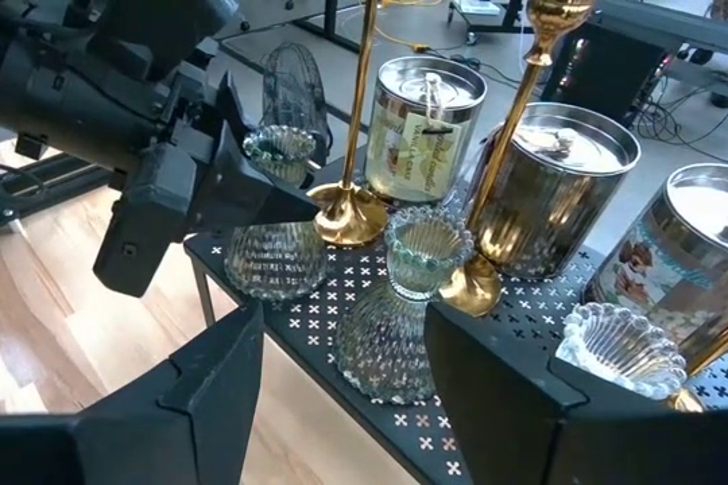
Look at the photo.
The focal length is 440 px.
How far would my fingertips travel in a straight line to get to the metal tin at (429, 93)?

The metal tin at (429, 93) is 22.4 centimeters away.

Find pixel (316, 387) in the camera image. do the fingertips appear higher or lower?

The fingertips are higher in the camera image.

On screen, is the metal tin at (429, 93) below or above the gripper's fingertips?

In the picture, the metal tin at (429, 93) is above the gripper's fingertips.

